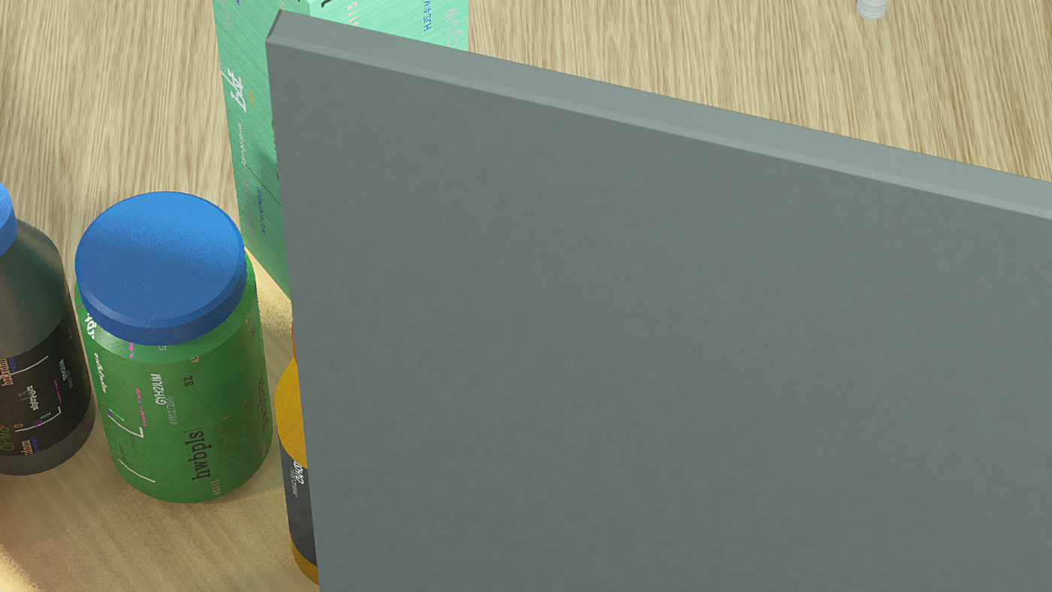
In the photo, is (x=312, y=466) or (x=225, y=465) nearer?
(x=312, y=466)

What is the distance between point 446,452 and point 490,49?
166.8 centimetres

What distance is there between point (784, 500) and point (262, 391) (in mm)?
405

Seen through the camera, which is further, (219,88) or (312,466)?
(219,88)

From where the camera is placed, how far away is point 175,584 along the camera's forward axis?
875 mm

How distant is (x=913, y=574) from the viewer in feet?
1.655

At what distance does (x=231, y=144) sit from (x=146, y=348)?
0.424 ft

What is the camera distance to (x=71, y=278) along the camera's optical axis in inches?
78.88

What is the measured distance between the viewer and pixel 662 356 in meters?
0.463

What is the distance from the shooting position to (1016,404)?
44.4cm

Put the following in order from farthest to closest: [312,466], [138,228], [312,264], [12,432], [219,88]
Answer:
[219,88] → [12,432] → [138,228] → [312,466] → [312,264]

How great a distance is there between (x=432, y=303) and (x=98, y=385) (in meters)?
0.401

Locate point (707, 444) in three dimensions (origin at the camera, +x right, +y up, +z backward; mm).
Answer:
(38, -31, -485)

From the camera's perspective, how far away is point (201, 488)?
2.891 ft

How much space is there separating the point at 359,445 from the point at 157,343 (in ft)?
0.965

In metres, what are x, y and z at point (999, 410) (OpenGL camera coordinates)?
(0.090, -0.022, -0.447)

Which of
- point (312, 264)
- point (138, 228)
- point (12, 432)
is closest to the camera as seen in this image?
point (312, 264)

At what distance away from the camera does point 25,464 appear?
89.4cm

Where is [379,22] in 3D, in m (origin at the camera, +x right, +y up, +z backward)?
(-0.050, 0.093, -0.797)

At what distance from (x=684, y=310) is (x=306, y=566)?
0.447 metres

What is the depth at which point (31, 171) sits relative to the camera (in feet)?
6.785

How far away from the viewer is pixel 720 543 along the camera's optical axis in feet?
1.693

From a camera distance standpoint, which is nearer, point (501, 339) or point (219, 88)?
point (501, 339)
